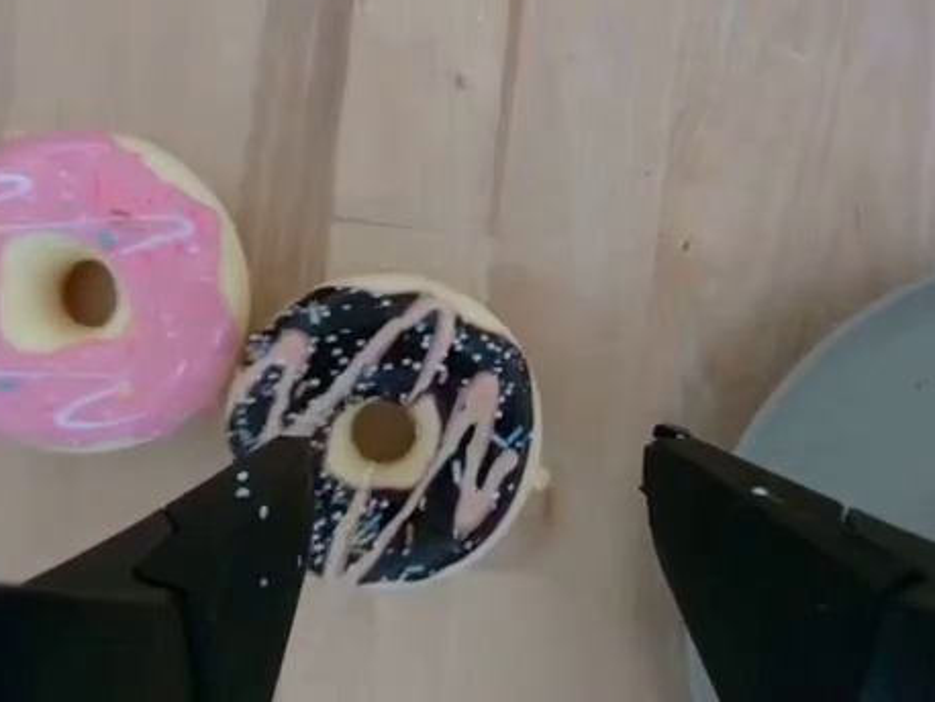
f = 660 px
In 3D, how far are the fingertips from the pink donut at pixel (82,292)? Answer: 0.123 m.
